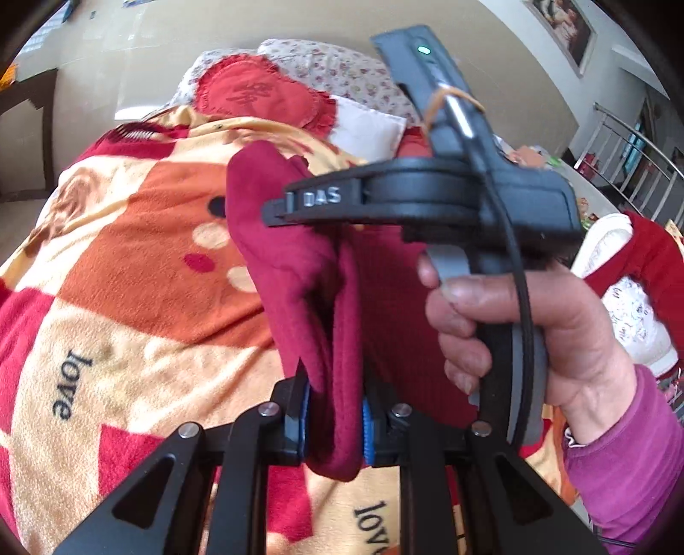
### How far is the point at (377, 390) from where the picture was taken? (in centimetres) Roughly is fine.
9 centimetres

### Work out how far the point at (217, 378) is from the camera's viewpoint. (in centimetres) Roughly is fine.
17 centimetres

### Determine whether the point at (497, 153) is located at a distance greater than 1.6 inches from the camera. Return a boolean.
true

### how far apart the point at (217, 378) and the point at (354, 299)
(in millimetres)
129 millimetres

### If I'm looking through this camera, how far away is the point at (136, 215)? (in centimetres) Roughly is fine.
21 centimetres

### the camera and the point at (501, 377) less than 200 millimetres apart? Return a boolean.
true

